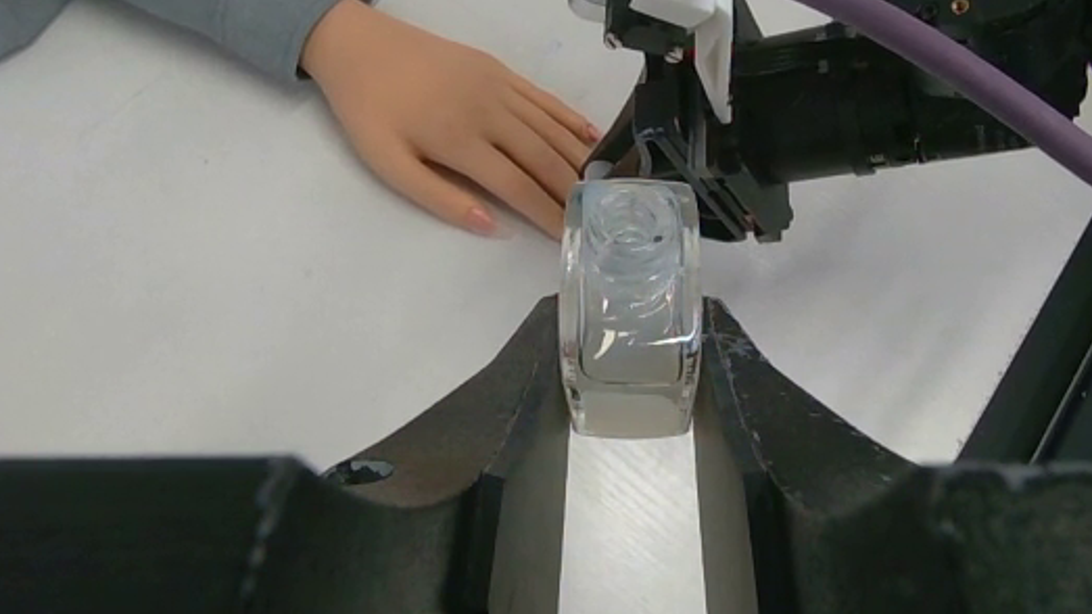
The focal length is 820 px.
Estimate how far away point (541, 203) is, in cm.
40.8
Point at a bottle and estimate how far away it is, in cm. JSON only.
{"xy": [631, 303], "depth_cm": 11.9}
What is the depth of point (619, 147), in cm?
35.9
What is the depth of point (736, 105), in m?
0.29
